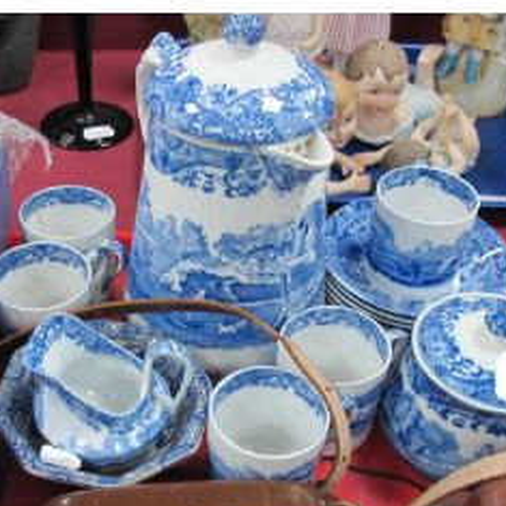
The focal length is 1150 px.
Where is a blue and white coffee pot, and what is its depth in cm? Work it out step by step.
Location: (231, 188)
Endpoints: (227, 369), (235, 16)
Apparent span = √((235 - 227)² + (369 - 16)²) = 353 px
True span ≈ 19.3 cm
Depth = focal length · true span / apparent span = 1150 · 19.3 / 353 = 62.9 cm
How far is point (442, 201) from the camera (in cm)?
75.1
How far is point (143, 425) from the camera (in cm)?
64.4
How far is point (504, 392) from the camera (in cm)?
63.2
